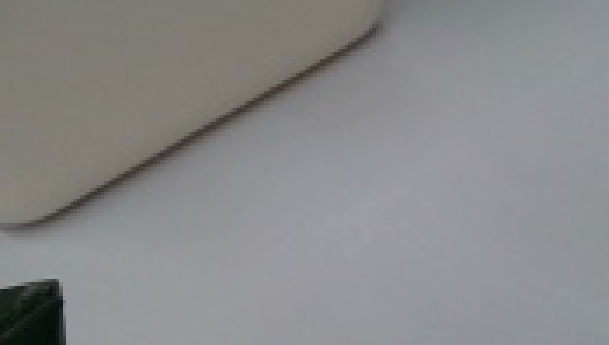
How much distance separates the camera from the bin seen at 78,5?
1: 50.2 cm 2: 32.3 cm
2
For this image, determine the depth of the spot at 429,332.
1: 25.1 cm 2: 49.9 cm
1
How far back from the lens is the spot at 231,148?
1: 64.4 cm 2: 37.5 cm
2
The spot at 81,210 and the bin seen at 78,5: distance?
1: 9.6 cm 2: 4.6 cm
1
What's the distance to the spot at 81,210 from the camera position?
1: 79.0 cm 2: 36.4 cm
2
